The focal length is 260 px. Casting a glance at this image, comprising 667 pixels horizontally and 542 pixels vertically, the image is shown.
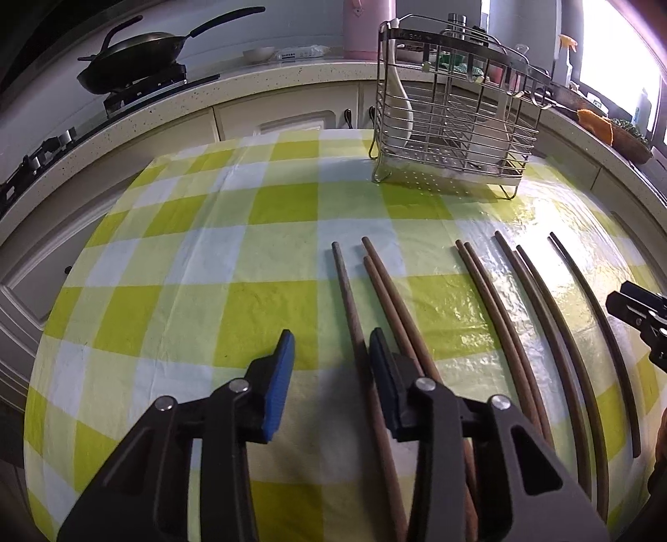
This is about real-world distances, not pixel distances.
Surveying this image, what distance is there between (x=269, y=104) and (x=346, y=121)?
17.8cm

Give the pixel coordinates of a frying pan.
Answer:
[138, 54]

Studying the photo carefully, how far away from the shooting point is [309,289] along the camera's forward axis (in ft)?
0.504

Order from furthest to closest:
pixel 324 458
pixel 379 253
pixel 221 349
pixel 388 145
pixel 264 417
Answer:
1. pixel 388 145
2. pixel 379 253
3. pixel 221 349
4. pixel 324 458
5. pixel 264 417

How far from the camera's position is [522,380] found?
0.344ft

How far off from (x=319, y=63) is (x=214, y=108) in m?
0.198

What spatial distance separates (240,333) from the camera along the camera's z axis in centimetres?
13.5

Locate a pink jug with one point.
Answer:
(369,25)

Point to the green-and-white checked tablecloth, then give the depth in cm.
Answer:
[187,259], 17.3 cm

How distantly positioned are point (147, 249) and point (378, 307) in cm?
19.6

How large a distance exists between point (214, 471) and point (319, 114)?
21.52 inches

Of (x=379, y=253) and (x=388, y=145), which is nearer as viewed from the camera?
(x=379, y=253)

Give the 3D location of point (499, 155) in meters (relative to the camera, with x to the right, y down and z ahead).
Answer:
(0.164, -0.116, 0.193)

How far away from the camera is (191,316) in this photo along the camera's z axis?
0.142 meters

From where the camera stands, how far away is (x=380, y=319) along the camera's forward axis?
0.459ft

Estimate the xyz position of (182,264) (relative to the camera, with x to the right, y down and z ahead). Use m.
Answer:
(-0.112, -0.007, 0.170)

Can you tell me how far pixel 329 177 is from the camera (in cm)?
23.9

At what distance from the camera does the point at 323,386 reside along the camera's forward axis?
0.117 metres

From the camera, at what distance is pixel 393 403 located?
72mm

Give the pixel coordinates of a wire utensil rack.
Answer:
(454, 116)
